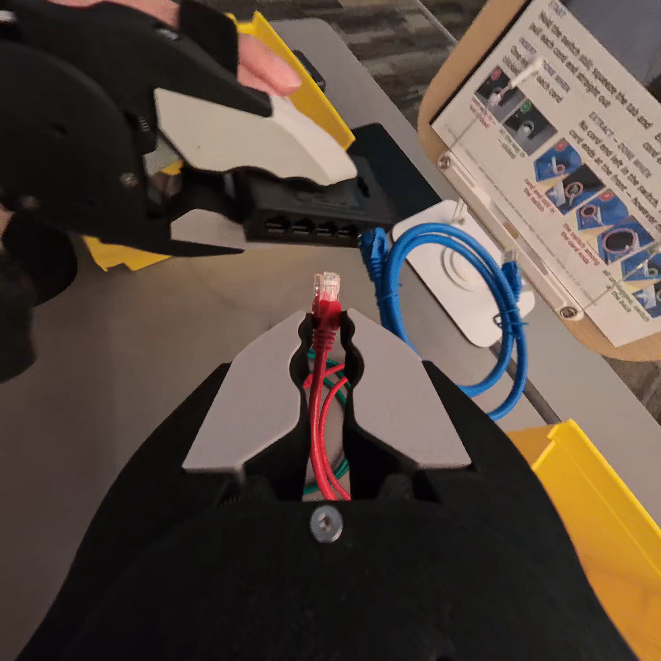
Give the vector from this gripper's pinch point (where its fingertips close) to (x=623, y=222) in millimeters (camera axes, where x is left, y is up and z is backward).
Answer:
(-244, 82, -84)

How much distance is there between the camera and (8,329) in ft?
0.240

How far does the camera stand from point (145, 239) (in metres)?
0.146

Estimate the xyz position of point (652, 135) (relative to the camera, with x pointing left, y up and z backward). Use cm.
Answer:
(-23.9, 14.5, -20.6)

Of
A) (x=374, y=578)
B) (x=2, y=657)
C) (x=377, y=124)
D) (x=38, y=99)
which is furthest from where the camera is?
(x=377, y=124)

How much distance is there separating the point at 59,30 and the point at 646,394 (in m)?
2.230

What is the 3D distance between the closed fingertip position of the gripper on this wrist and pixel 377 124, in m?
0.509

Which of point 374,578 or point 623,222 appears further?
point 623,222

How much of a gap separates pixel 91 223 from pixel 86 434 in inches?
8.84

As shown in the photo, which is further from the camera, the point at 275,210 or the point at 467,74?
the point at 467,74

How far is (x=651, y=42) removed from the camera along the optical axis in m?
0.193

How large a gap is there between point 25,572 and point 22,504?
50 millimetres

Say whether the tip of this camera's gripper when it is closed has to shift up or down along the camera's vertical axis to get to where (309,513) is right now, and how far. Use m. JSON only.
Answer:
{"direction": "down", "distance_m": 0.041}

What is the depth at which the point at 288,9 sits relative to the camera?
178.5 centimetres

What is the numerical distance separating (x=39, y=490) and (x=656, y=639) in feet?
1.861

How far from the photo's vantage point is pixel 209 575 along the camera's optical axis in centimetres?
4.4

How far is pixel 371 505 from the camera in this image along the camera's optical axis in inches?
2.08

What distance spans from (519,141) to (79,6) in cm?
31.0

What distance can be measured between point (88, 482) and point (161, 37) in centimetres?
32.0

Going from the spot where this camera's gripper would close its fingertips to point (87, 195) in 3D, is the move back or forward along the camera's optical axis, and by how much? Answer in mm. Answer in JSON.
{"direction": "back", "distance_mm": 28}

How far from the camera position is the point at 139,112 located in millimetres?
99

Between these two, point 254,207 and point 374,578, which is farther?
point 254,207

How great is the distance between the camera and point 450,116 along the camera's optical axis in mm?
280

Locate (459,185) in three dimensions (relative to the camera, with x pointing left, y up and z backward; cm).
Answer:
(-13.0, 14.7, -28.1)

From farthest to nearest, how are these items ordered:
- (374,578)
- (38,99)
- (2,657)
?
(2,657)
(38,99)
(374,578)

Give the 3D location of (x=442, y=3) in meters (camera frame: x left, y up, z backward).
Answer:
(-0.957, 2.789, -2.369)

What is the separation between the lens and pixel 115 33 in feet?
0.269
